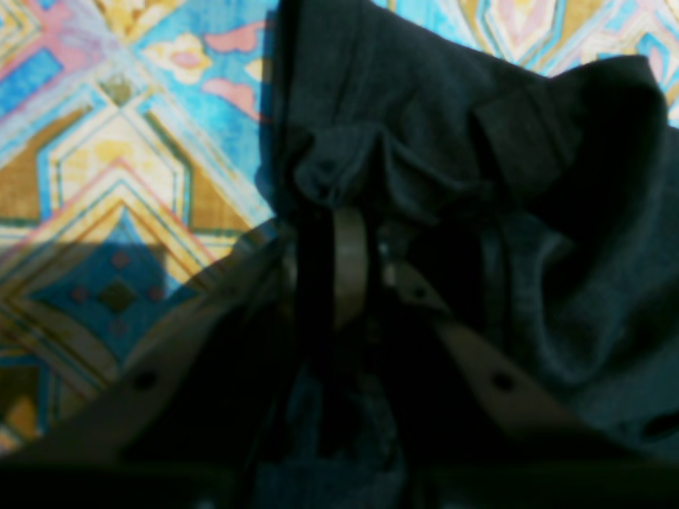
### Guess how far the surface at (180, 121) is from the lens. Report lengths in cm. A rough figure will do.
Close to 10 centimeters.

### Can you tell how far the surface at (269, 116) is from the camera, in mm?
Somewhere near 108 millimeters.

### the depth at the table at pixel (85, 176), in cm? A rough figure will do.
Estimated at 10 centimeters.

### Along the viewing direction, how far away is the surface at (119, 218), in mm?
It's 101 millimeters away.

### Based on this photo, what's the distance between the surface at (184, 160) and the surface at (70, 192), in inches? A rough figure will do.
Estimated: 1 inch.

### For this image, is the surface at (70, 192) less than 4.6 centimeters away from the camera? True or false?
False.

